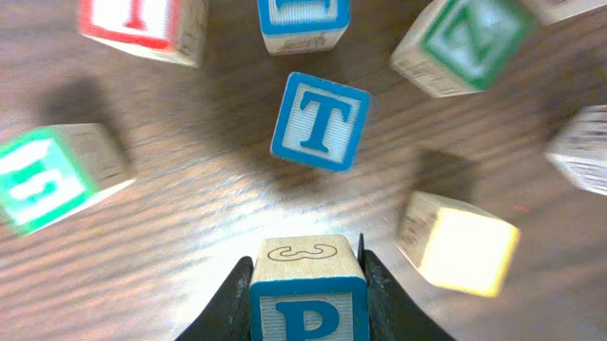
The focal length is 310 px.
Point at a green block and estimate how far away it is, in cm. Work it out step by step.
Location: (47, 186)
Endpoints: (16, 139), (60, 218)
Apparent size = √((60 - 16)² + (218 - 139)²) = 90 px
True size ≈ 3.1 cm
Depth = focal length × true size / apparent size = 310 × 3.1 / 90 = 10.7 cm
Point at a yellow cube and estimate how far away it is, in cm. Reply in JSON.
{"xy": [456, 242], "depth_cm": 11.9}
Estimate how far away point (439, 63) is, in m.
0.107
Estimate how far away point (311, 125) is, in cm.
10.8
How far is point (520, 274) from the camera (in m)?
0.155
